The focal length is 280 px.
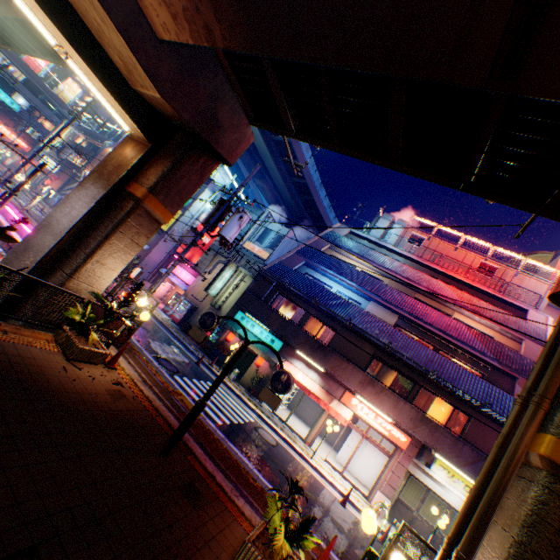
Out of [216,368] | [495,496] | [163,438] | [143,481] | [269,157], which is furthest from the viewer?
[269,157]

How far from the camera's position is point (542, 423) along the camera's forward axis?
445cm

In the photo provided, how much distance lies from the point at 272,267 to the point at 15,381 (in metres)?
16.8

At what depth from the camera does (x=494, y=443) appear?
4887mm

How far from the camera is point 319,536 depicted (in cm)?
876

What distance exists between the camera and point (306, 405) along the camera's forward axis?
75.6 feet

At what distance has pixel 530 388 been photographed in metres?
5.00

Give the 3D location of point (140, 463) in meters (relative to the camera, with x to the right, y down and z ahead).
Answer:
(-2.84, 3.73, 5.70)

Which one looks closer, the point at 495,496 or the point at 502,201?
the point at 495,496

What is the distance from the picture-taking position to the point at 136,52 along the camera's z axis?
21.2 ft

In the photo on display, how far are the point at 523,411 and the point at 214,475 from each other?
22.1ft

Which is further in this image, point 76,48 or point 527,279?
point 527,279

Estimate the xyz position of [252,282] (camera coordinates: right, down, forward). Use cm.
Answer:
(-239, 19, 2423)

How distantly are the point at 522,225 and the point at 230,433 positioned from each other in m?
11.9

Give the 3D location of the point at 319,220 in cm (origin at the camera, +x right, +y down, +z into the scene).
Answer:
(687, -1034, 4831)

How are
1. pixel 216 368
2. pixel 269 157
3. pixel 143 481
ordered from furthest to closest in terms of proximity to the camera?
1. pixel 269 157
2. pixel 216 368
3. pixel 143 481

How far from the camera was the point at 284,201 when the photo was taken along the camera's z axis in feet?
154

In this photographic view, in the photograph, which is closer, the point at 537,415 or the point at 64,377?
the point at 537,415

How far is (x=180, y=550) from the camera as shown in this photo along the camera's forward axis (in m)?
4.54

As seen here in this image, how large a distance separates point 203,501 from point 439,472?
13702 millimetres

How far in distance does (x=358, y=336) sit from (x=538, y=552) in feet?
48.6

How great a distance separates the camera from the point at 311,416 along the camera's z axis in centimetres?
2261

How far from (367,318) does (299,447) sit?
852 cm
